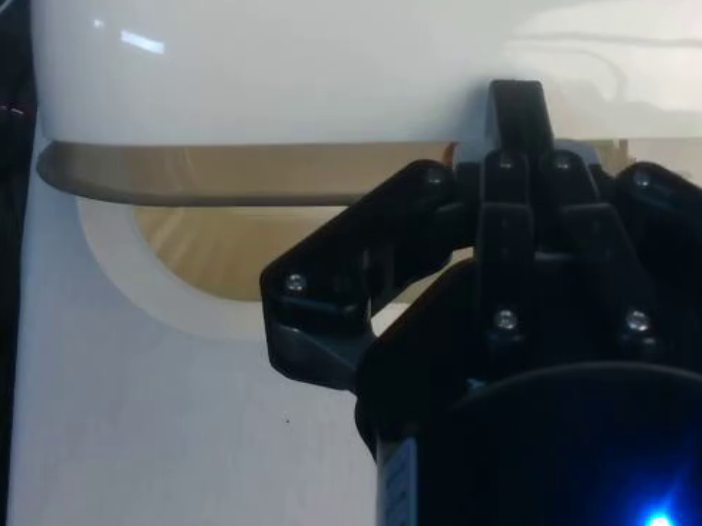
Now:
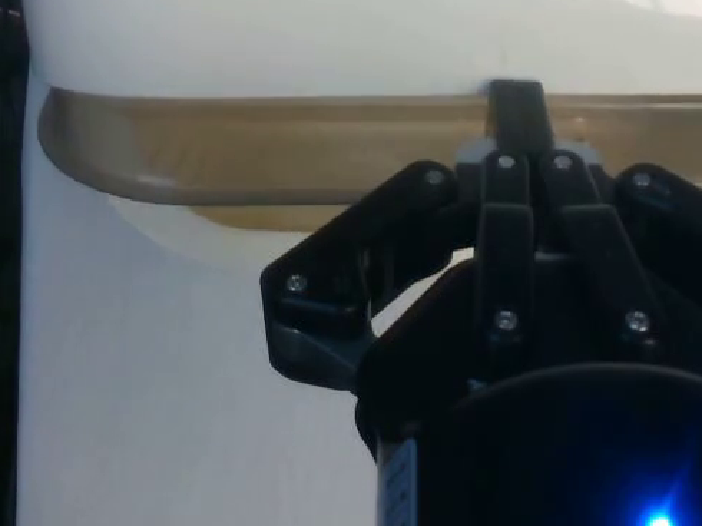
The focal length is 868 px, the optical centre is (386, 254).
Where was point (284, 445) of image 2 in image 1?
out of view
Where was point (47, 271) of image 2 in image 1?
[43, 353]
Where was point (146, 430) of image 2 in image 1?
[137, 516]
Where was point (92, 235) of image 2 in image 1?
[88, 317]
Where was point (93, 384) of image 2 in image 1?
[84, 469]
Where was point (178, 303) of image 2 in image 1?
[171, 384]
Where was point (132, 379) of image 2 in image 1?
[123, 462]
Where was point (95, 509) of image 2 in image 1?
out of view
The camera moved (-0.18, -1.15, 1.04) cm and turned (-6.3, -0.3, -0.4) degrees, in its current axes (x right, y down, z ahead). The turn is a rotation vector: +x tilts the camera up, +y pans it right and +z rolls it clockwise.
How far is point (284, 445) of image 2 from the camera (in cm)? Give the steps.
Match in image 1: out of view, so can't triangulate
Depth by eye ≈ 62.3 cm
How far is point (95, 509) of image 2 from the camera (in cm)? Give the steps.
Match in image 1: out of view, so can't triangulate
Depth by eye ≈ 64.6 cm
